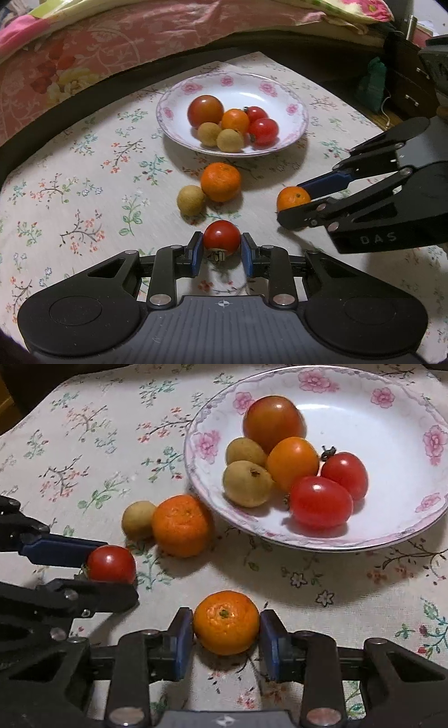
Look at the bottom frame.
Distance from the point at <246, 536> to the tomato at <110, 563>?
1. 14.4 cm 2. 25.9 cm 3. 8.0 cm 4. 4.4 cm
3. 8.0 cm
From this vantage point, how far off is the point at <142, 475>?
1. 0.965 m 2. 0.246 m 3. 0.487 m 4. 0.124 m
2. 0.246 m
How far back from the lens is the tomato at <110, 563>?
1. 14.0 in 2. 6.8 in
2. 6.8 in
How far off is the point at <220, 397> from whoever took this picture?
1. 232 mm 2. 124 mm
1. 232 mm
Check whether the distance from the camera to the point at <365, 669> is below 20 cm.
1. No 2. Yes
2. Yes
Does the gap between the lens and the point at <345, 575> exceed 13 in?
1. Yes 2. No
2. No
